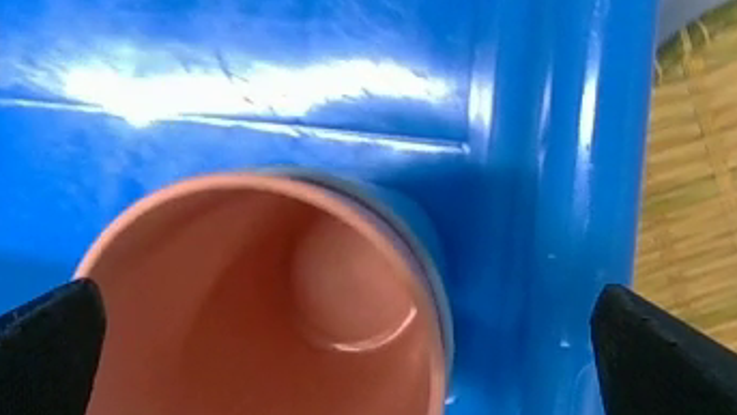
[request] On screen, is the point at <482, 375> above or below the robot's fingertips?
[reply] below
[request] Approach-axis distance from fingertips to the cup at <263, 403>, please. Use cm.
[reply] 3.1
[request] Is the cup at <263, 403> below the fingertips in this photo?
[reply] yes
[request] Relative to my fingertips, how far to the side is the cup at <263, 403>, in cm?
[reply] 2.8 to the left
